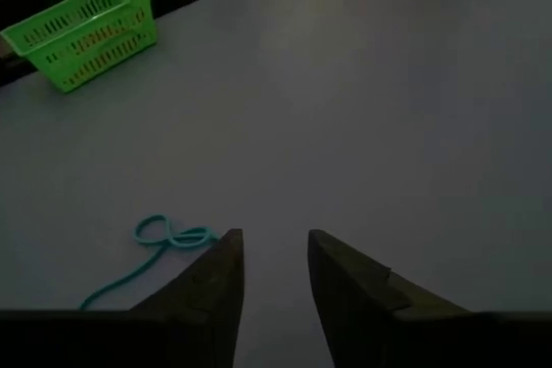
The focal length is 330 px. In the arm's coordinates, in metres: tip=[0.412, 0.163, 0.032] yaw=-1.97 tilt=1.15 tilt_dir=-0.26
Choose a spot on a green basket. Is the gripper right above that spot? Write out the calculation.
Green basket: at (81, 37)
Spot straight below the gripper: (304, 300)
Gap right in the picture: about -0.186 m
Gap up in the picture: about 0.283 m
Picture right, in the arm's axes = (cos(yaw), sin(yaw)) = (cos(-1.97), sin(-1.97)) = (-0.389, -0.921)
Picture up, in the arm's axes = (-sin(yaw), cos(yaw)) = (0.921, -0.389)
Move = gap right * picture right + gap up * picture up = -0.186 * (-0.389, -0.921) + 0.283 * (0.921, -0.389) = (0.333, 0.061) m
Target = tip + move = (0.412, 0.163) + (0.333, 0.061) = (0.745, 0.224) m
Distance to move = sqrt(0.333^2 + 0.061^2) = 0.339 m
Lined up (within 0.02 m)? 0.339 >= 0.02, so no
